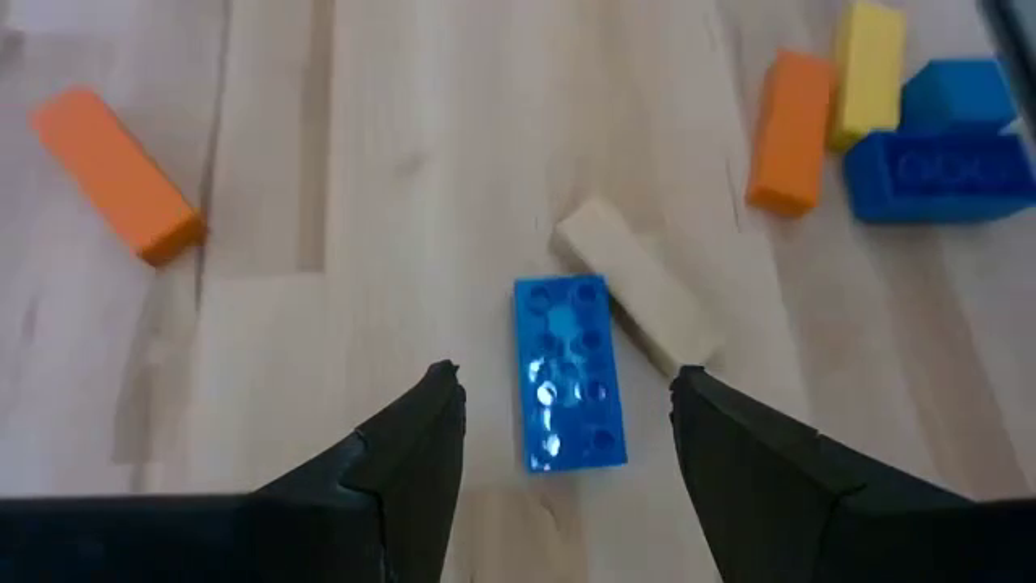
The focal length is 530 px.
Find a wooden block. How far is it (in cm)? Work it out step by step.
Location: (636, 308)
Edges: (574, 211), (702, 363)
Size in pixels = sqrt((702 - 574)^2 + (363 - 211)^2) = 199 px
Real size: about 7.3 cm
Depth = focal length * real size / size in pixels = 530 * 7.3 / 199 = 19.4 cm
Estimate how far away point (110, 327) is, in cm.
18.4
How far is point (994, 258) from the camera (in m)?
0.221
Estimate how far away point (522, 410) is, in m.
0.187
